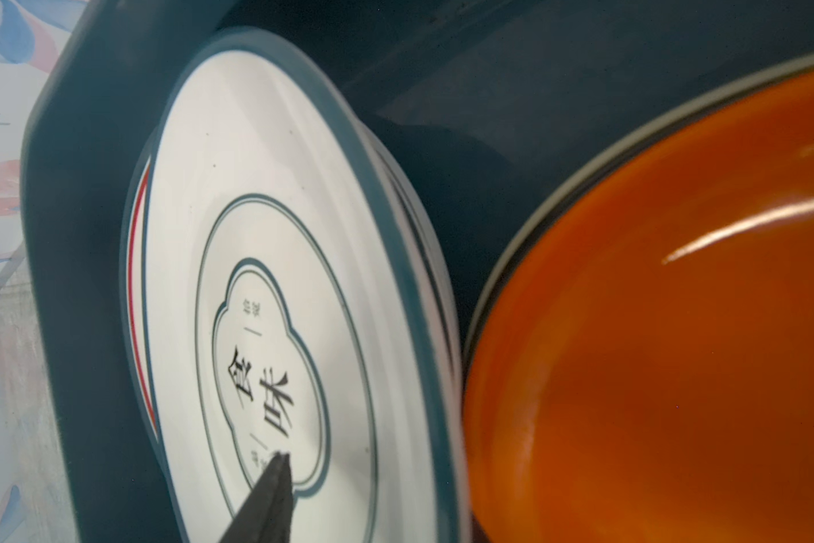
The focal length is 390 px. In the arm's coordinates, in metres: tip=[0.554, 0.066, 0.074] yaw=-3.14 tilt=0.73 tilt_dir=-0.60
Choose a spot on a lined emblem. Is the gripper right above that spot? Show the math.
Lined emblem: at (271, 378)
Where the gripper would land: (366, 475)
Offset right in the picture: about -0.048 m
Offset up in the picture: about 0.008 m
Picture right, in the arm's axes = (cos(yaw), sin(yaw)) = (cos(-3.14), sin(-3.14)) = (-1.000, -0.002)
Picture up, in the arm's axes = (-sin(yaw), cos(yaw)) = (0.002, -1.000)
Move = offset right * picture right + offset up * picture up = -0.048 * (-1.000, -0.002) + 0.008 * (0.002, -1.000) = (0.048, -0.008) m
New position = tip + move = (0.554, 0.066) + (0.048, -0.008) = (0.602, 0.058) m
Length of the move = sqrt(0.048^2 + (-0.008)^2) = 0.049 m
Lined up (within 0.02 m)? 0.049 >= 0.02, so no
